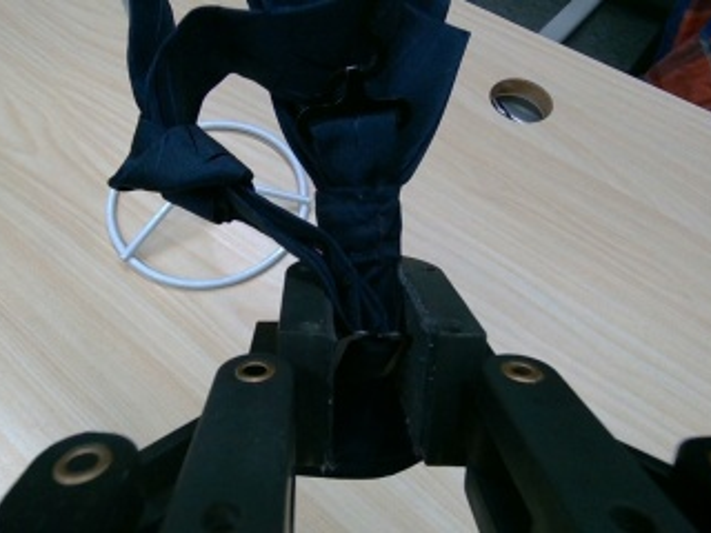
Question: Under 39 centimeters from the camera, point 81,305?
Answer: yes

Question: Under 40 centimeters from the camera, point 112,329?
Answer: yes

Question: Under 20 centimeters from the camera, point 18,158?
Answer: no

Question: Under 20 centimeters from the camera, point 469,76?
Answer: no

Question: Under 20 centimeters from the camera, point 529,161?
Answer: no

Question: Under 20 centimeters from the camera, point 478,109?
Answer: no

